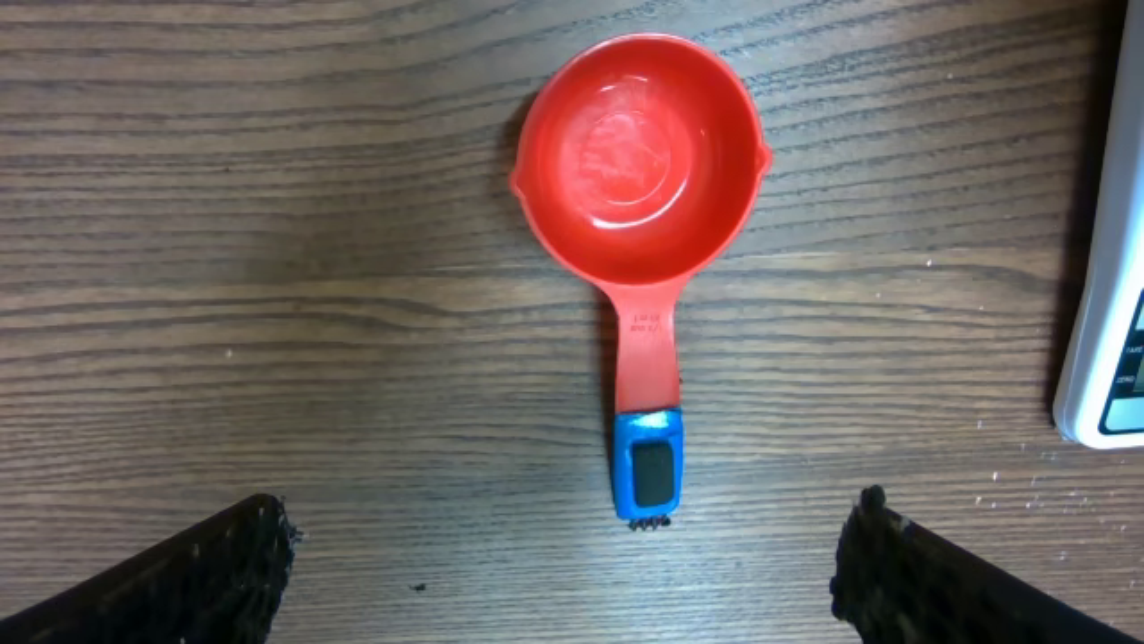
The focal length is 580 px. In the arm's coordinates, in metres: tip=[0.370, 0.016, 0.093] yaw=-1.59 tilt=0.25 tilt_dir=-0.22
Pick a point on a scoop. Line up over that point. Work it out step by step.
Scoop: at (637, 170)
Going straight down, the gripper lands at: (555, 361)
Offset right in the picture ≈ 0.024 m
Offset up in the picture ≈ 0.061 m
Picture right, in the arm's axes = (cos(yaw), sin(yaw)) = (cos(-1.59), sin(-1.59)) = (-0.019, -1.000)
Picture up, in the arm's axes = (-sin(yaw), cos(yaw)) = (1.000, -0.019)
Move = offset right · picture right + offset up · picture up = 0.024 · (-0.019, -1.000) + 0.061 · (1.000, -0.019) = (0.061, -0.025) m
New position = tip + move = (0.370, 0.016) + (0.061, -0.025) = (0.431, -0.009) m
Distance to move = √(0.061² + (-0.025)²) = 0.066 m
Lined up to begin with (within 0.02 m)? 0.066 ≥ 0.02, so no
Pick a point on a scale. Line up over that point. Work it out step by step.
Scale: at (1107, 269)
Going straight down, the gripper lands at: (555, 361)
Offset right in the picture ≈ 0.169 m
Offset up in the picture ≈ 0.034 m
Picture right, in the arm's axes = (cos(yaw), sin(yaw)) = (cos(-1.59), sin(-1.59)) = (-0.019, -1.000)
Picture up, in the arm's axes = (-sin(yaw), cos(yaw)) = (1.000, -0.019)
Move = offset right · picture right + offset up · picture up = 0.169 · (-0.019, -1.000) + 0.034 · (1.000, -0.019) = (0.031, -0.170) m
New position = tip + move = (0.370, 0.016) + (0.031, -0.170) = (0.401, -0.154) m
Distance to move = √(0.031² + (-0.170)²) = 0.173 m
Lined up to begin with (within 0.02 m)? 0.173 ≥ 0.02, so no
